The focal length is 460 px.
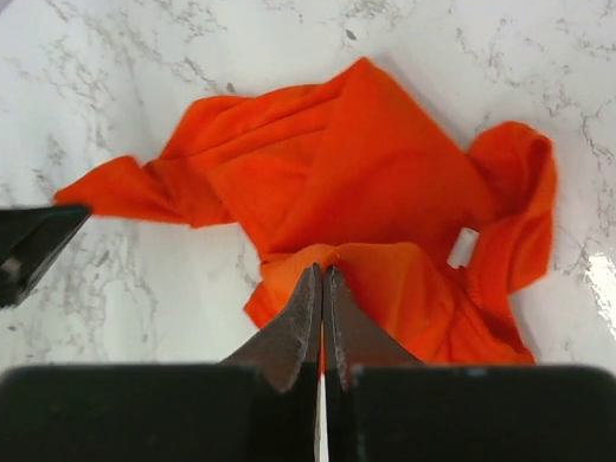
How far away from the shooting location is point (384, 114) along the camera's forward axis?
0.333 metres

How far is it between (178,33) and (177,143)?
127mm

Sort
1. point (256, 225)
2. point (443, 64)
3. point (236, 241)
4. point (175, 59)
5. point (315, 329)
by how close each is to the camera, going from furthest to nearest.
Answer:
point (175, 59) → point (236, 241) → point (256, 225) → point (443, 64) → point (315, 329)

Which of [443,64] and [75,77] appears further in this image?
[75,77]

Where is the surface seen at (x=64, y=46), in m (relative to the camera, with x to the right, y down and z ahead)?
(-0.301, -0.228, 0.575)

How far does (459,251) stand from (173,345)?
29.7cm

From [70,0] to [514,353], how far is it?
2.060ft

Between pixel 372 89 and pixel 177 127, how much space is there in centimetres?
20.6

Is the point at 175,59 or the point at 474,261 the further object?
the point at 175,59

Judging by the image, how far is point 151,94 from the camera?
0.497 m

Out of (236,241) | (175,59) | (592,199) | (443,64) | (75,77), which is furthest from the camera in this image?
(75,77)

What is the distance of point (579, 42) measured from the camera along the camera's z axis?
301 mm

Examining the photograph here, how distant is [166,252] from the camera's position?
1.561 ft

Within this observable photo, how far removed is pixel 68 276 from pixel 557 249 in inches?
20.12

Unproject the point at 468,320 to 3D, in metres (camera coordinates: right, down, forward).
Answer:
(0.106, 0.059, 0.303)

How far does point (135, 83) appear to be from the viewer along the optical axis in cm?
51.0

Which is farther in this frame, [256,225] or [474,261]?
[256,225]

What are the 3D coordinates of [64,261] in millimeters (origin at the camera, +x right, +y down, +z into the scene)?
(-284, 35, 553)

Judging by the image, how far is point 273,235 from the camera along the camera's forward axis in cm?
38.8

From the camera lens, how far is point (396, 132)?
0.330 m

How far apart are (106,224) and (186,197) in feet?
0.469

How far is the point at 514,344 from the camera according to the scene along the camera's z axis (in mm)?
299

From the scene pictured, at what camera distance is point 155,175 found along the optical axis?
44.3 centimetres
